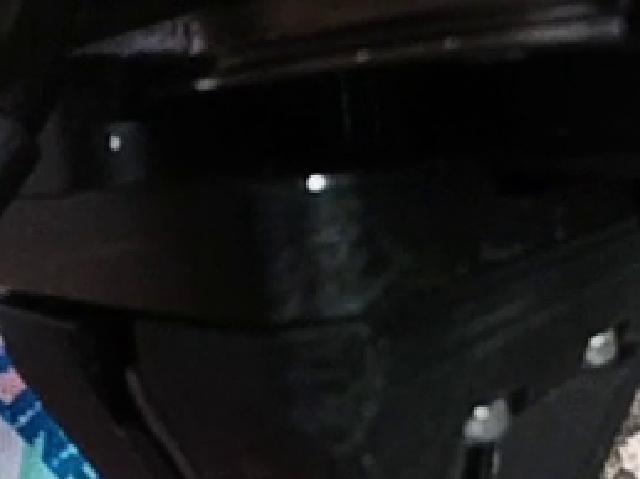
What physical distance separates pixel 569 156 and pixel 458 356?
0.02 m

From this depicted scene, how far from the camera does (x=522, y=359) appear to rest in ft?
0.22

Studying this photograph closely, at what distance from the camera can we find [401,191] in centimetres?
5.2

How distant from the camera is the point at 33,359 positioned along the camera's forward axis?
0.247 ft

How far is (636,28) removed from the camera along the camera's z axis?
1.46 inches

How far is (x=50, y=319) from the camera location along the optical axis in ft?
0.23

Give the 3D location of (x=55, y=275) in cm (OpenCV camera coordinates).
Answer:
(-2.1, 0.3, 6.5)

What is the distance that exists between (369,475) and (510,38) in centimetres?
3.0

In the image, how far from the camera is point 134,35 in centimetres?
5.8

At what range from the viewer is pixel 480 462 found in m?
0.07

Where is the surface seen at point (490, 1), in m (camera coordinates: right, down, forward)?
(0.009, -0.013, 0.043)

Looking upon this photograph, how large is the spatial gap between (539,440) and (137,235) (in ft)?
0.14

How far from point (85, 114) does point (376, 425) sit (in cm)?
3.1

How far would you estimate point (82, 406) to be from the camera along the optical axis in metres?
0.07

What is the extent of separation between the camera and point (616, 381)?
0.08 meters

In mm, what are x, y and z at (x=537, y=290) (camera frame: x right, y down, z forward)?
(17, 4, 66)
